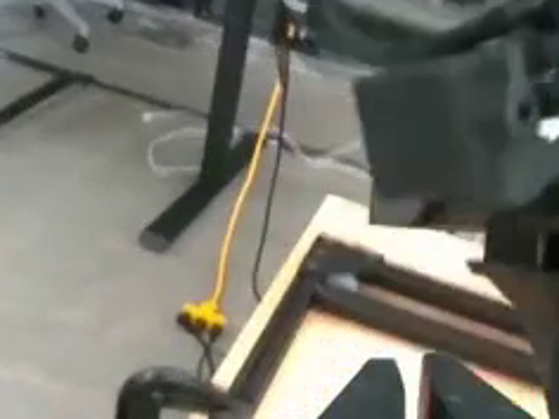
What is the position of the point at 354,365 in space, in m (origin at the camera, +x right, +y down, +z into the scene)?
(0.055, 0.115, 0.556)

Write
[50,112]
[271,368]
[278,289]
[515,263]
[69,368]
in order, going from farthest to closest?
[50,112]
[69,368]
[278,289]
[271,368]
[515,263]

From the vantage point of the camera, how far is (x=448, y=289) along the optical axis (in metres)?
0.620

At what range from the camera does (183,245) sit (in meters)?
2.051

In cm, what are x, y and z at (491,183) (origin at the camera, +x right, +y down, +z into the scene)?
(4.4, -0.5, 15.8)

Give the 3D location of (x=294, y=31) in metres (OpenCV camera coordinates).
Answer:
(0.021, -0.224, 0.988)

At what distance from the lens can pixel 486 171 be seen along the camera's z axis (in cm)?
15.8

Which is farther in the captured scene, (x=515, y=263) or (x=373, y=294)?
(x=373, y=294)

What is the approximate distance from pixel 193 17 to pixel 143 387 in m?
3.154

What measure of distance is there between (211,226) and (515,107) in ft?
6.576

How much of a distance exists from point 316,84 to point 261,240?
3.769 feet

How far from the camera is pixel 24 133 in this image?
2383 millimetres

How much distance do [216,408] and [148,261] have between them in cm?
152.5

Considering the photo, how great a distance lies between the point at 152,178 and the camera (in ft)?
7.540

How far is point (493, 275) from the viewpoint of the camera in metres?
0.222

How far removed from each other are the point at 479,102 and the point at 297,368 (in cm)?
41.1

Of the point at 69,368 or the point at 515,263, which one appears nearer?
the point at 515,263

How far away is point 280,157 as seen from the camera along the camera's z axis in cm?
252.5

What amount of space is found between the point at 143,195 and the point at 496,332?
172.2 centimetres

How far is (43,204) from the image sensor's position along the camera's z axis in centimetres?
209.0

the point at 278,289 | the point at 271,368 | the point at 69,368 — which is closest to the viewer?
the point at 271,368

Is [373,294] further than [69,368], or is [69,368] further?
[69,368]

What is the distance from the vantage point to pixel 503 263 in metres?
0.216
